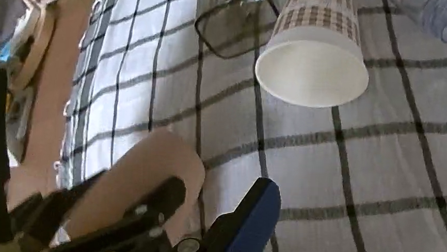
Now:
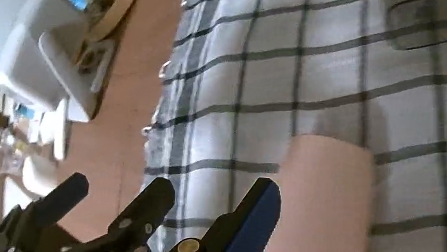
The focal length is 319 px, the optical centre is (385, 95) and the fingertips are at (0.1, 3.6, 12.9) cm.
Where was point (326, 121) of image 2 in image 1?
[172, 135]
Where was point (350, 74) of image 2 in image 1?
[189, 89]
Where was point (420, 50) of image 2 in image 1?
[242, 57]
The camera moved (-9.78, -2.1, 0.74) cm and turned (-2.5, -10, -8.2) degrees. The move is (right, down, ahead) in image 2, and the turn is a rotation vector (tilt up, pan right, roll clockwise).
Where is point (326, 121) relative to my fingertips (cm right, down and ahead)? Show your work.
Same point in image 1: (172, 135)
Lens distortion: too large to triangulate
Depth ≈ 25.2 cm
Right of the camera = (x − centre x) × depth / focal length = (326 − 385) × 25.2 / 319 = -4.7 cm
Down from the camera = (y − centre y) × depth / focal length = (121 − 95) × 25.2 / 319 = 2.1 cm
Offset = (right, down, depth) − fingertips = (-4.7, 2.1, 25.2) − (0.1, 3.6, 12.9) = (-4.8, -1.5, 12.3) cm
Would closing now pinch that exact spot? no
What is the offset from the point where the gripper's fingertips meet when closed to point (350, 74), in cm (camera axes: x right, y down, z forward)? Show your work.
Same point in image 1: (189, 89)
Lens distortion: too large to triangulate
Depth ≈ 26.4 cm
Right of the camera = (x − centre x) × depth / focal length = (350 − 385) × 26.4 / 319 = -2.9 cm
Down from the camera = (y − centre y) × depth / focal length = (74 − 95) × 26.4 / 319 = -1.7 cm
Offset = (right, down, depth) − fingertips = (-2.9, -1.7, 26.4) − (0.1, 3.6, 12.9) = (-3.0, -5.3, 13.5) cm
Would closing now pinch that exact spot? no
